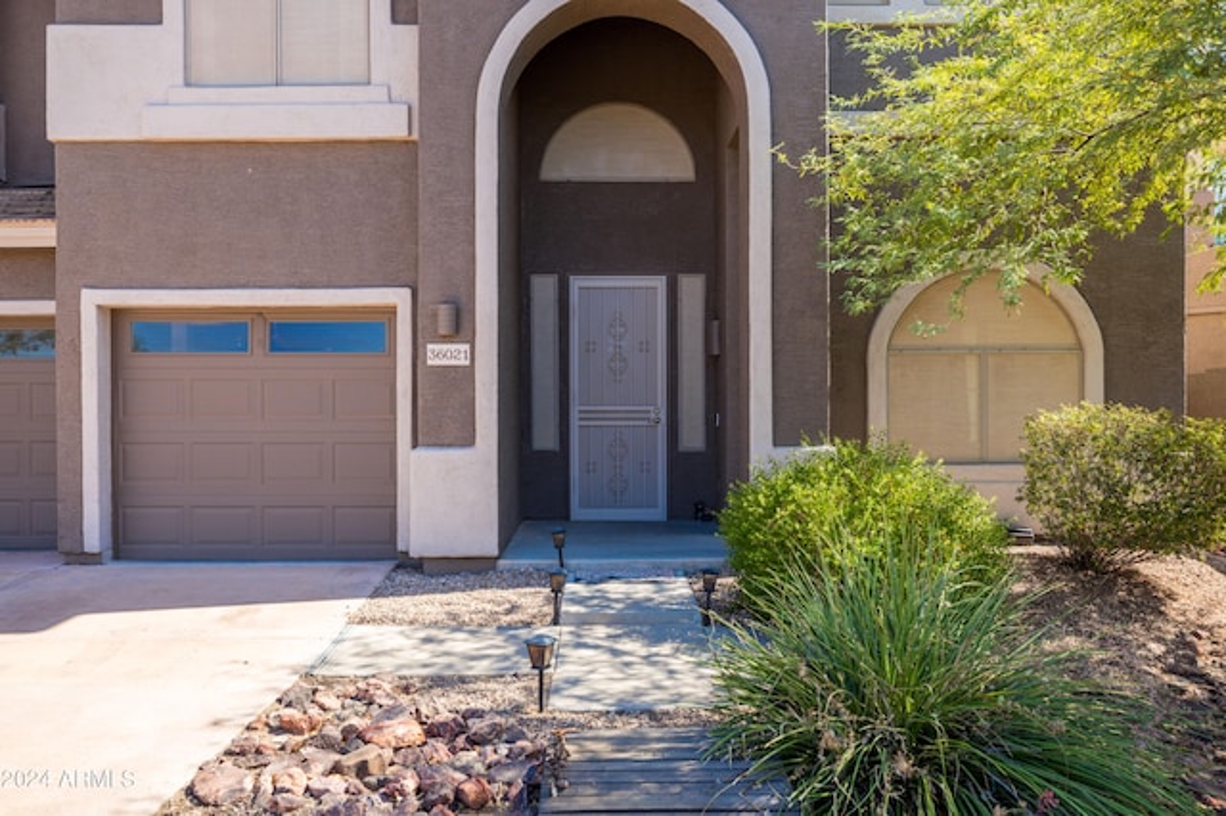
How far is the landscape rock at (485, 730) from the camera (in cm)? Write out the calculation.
Opposite edges: (467, 730), (504, 730)
Actual size ≈ 18.3 cm
Size in the image = 504 - 467 = 37 px
Focal length ≈ 880 px
Depth = focal length × actual size / size in the image = 880 × 18.3 / 37 = 435.2 cm
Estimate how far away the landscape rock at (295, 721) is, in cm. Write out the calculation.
Opposite edges: (270, 716), (319, 727)
Actual size ≈ 26.1 cm
Size in the image = √((319 - 270)² + (727 - 716)²) = 50 px
Depth = focal length × actual size / size in the image = 880 × 26.1 / 50 = 459.4 cm
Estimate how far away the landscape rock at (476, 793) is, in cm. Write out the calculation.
Opposite edges: (455, 793), (493, 793)
Actual size ≈ 16.2 cm
Size in the image = 493 - 455 = 38 px
Depth = focal length × actual size / size in the image = 880 × 16.2 / 38 = 375.2 cm
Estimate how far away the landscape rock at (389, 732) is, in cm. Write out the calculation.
Opposite edges: (361, 737), (423, 729)
Actual size ≈ 31.0 cm
Size in the image = √((423 - 361)² + (737 - 729)²) = 63 px
Depth = focal length × actual size / size in the image = 880 × 31.0 / 63 = 433.0 cm
